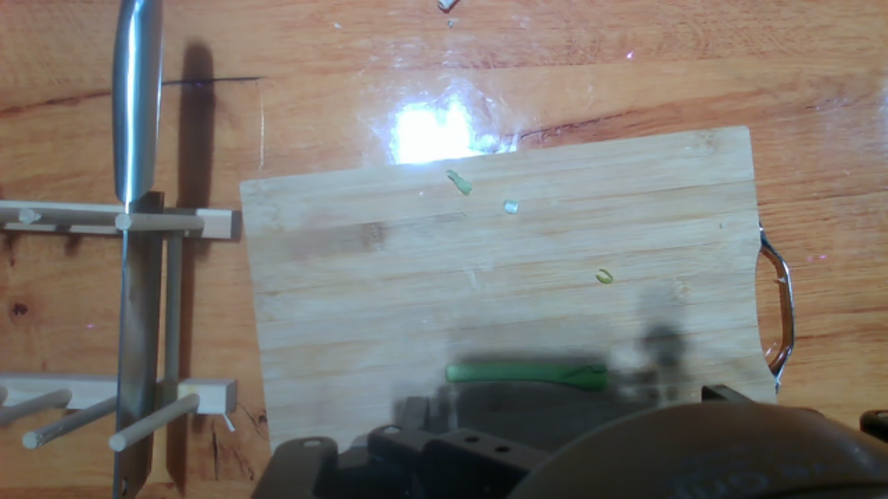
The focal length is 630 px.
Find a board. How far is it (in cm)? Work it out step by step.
Pixel: (414, 282)
Edges: (259, 329), (754, 274)
Apparent size = √((754 - 259)² + (329 - 274)²) = 498 px
Real size ≈ 32.4 cm
Depth = focal length · real size / apparent size = 630 · 32.4 / 498 = 41.0 cm
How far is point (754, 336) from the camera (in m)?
0.410
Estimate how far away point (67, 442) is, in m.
0.432
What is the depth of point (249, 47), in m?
0.423
